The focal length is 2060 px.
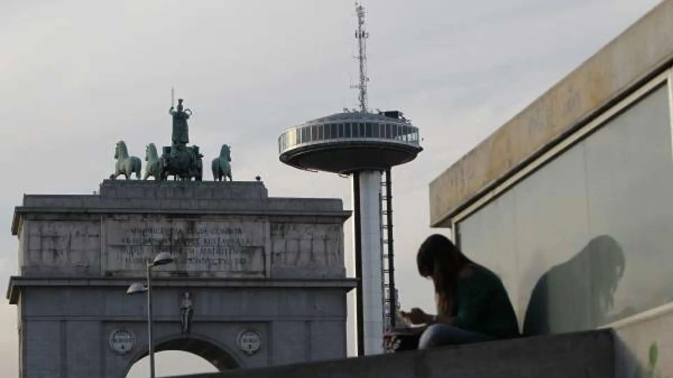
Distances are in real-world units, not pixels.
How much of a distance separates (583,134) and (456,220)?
9.79ft

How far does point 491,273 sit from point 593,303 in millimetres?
618

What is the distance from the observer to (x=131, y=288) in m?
57.6

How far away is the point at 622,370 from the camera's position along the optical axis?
11.3 meters

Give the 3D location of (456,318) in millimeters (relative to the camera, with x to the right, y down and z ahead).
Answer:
(692, 748, 11906)

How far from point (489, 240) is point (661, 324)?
3.61 m

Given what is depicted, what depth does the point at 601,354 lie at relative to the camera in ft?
37.2

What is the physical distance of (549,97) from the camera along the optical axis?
1248 cm

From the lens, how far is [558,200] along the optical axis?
12555mm

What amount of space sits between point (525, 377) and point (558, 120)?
185 cm

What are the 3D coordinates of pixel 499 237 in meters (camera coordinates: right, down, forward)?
(1.10, 0.33, 13.91)

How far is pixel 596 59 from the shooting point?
11625mm

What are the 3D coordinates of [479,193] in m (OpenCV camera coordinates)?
(0.98, 0.03, 14.09)

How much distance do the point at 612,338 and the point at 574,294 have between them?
87 cm

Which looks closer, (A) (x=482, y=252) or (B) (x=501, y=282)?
(B) (x=501, y=282)

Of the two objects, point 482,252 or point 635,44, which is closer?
point 635,44

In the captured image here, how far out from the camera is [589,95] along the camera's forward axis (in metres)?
11.8

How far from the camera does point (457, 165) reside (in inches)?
586

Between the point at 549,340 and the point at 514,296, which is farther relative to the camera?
the point at 514,296

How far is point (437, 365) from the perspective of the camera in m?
11.2

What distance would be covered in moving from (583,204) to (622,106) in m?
0.87
